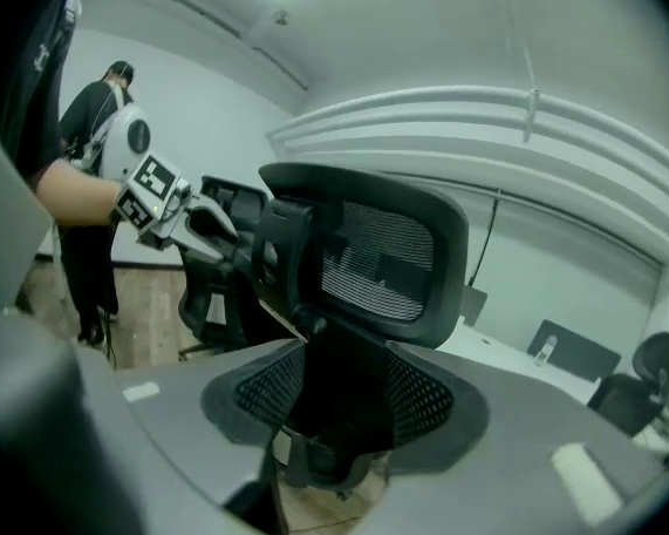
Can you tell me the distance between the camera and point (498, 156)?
0.813 metres

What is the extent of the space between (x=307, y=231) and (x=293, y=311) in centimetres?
6.8

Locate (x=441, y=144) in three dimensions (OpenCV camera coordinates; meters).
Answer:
(0.824, -0.957, 1.064)

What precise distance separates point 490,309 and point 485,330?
169 mm

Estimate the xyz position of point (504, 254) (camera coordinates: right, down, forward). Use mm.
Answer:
(1249, -87, 980)

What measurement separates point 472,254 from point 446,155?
80.4 cm

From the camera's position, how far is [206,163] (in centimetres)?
170.1

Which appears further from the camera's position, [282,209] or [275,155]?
[275,155]

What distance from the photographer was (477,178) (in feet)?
3.379

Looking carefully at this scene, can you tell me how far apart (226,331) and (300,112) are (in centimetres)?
308.7

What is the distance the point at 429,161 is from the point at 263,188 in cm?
211.1

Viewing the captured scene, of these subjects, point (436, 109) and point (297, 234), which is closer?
point (297, 234)

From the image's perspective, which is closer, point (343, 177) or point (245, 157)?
point (343, 177)

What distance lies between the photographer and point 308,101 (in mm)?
2106

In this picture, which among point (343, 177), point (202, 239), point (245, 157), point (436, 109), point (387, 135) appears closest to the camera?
point (343, 177)

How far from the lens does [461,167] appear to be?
1047 millimetres

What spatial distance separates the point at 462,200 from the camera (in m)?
1.176

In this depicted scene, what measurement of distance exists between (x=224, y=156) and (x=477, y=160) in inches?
104.33

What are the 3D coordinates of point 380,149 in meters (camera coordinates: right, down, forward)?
(0.439, -1.159, 1.498)

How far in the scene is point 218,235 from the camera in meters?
0.294

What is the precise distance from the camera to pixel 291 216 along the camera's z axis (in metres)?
0.147

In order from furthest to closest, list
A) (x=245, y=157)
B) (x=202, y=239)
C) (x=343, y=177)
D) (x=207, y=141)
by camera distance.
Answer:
1. (x=245, y=157)
2. (x=207, y=141)
3. (x=202, y=239)
4. (x=343, y=177)

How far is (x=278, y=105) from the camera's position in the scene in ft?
6.380
